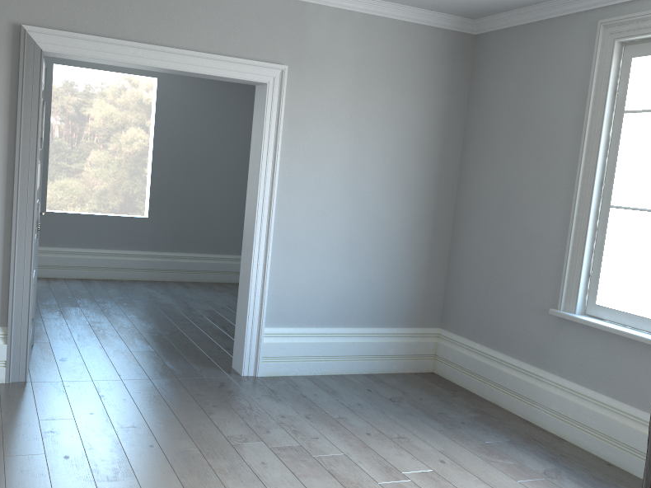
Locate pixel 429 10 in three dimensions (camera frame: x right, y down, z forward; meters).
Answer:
(0.75, -1.70, 5.40)

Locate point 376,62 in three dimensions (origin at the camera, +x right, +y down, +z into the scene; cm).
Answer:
(37, -132, 537)

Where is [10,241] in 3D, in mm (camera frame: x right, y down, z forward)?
(-1955, -19, 4453)

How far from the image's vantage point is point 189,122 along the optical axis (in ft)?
29.1

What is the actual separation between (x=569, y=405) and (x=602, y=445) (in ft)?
1.07

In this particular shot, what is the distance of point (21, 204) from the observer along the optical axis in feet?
14.5

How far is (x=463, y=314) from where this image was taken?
564 centimetres

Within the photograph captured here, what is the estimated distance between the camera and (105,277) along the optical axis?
864 centimetres

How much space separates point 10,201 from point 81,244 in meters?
4.20

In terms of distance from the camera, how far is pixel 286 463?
3.72m

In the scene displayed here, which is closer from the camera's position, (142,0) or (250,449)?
(250,449)

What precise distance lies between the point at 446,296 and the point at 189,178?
426cm

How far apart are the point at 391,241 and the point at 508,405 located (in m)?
1.47

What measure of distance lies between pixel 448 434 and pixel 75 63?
6.13 m

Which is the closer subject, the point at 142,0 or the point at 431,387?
the point at 142,0

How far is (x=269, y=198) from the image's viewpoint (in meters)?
5.12

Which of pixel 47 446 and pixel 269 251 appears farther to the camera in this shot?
pixel 269 251

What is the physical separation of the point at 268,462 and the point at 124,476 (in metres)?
0.74

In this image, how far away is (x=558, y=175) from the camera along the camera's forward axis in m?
4.82

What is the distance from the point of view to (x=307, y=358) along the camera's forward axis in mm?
5404

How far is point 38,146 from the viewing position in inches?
175

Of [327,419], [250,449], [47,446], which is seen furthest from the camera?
[327,419]

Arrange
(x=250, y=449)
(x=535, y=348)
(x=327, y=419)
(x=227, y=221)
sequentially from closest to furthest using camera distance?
(x=250, y=449) < (x=327, y=419) < (x=535, y=348) < (x=227, y=221)
